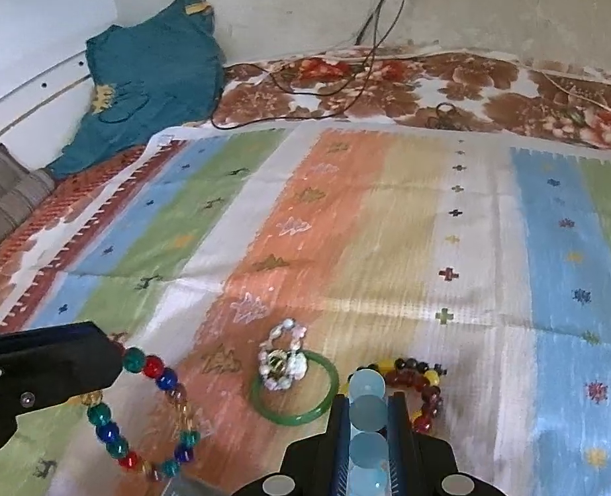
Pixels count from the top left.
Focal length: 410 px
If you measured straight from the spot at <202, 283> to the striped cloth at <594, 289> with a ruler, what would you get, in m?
0.427 meters
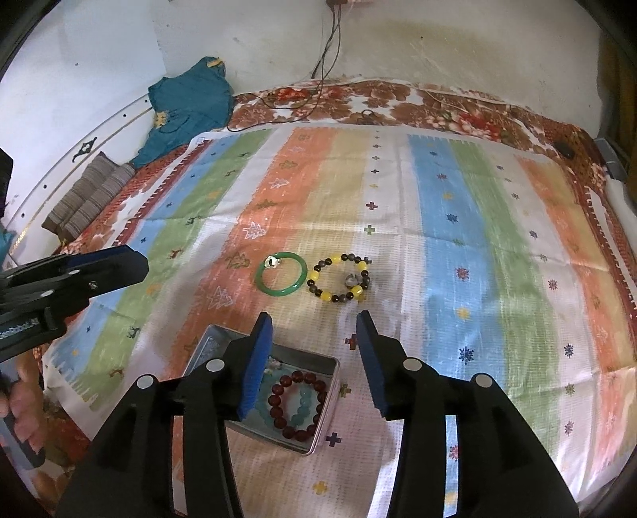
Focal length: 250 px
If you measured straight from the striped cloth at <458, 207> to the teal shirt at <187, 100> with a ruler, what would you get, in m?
1.079 meters
